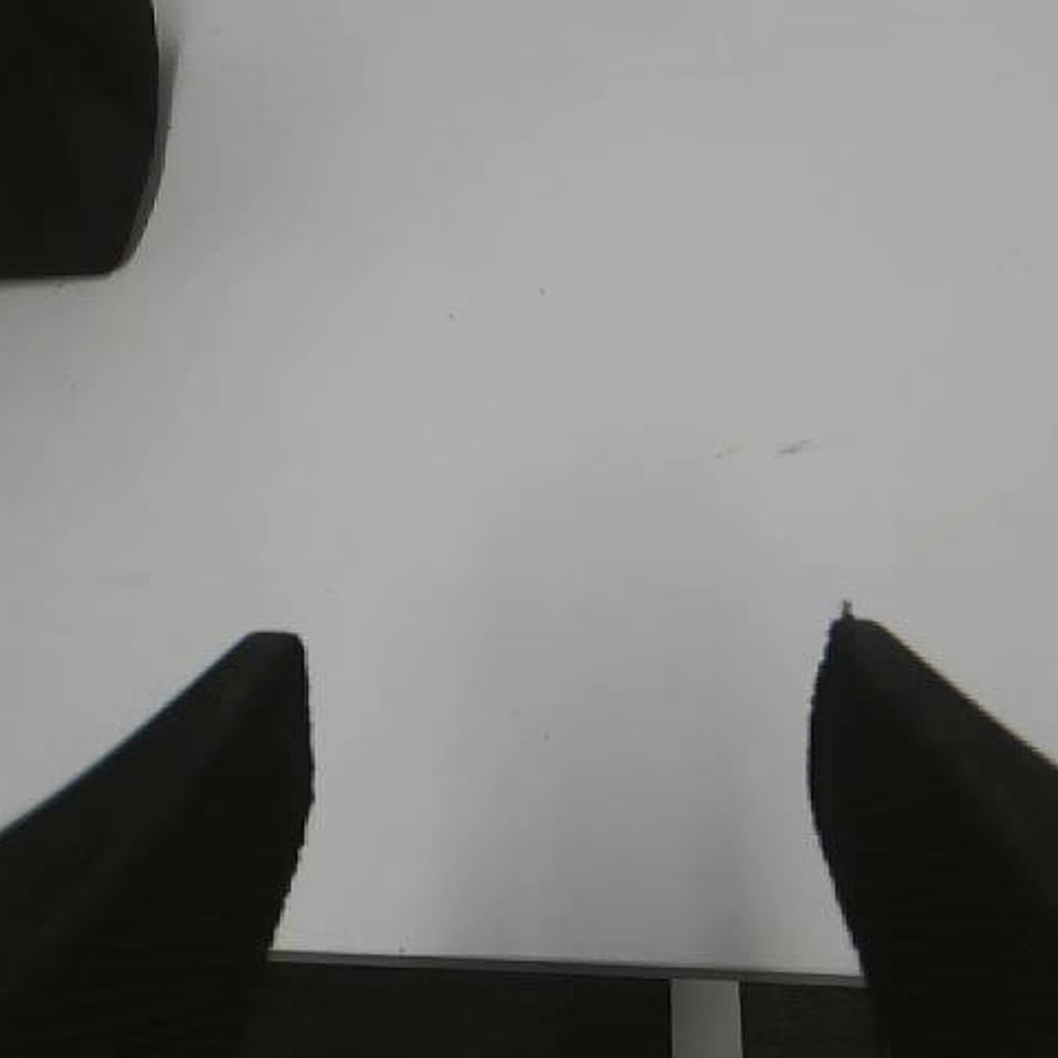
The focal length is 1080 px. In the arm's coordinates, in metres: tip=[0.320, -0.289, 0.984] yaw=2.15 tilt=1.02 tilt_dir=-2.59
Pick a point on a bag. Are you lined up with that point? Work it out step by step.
Bag: at (1, 133)
Where the gripper would land, going straight down: (528, 1011)
Gap right in the image ≈ -0.188 m
Gap up in the image ≈ 0.277 m
Image right, in the arm's axes = (cos(yaw), sin(yaw)) = (cos(2.15), sin(2.15)) = (-0.547, 0.837)
Image up, in the arm's axes = (-sin(yaw), cos(yaw)) = (-0.837, -0.547)
Move = gap right · image right + gap up · image up = -0.188 · (-0.547, 0.837) + 0.277 · (-0.837, -0.547) = (-0.129, -0.309) m
New position = tip + move = (0.320, -0.289) + (-0.129, -0.309) = (0.191, -0.598) m
Length of the move = √((-0.129)² + (-0.309)²) = 0.335 m
Lined up (within 0.02 m)? 0.335 ≥ 0.02, so no
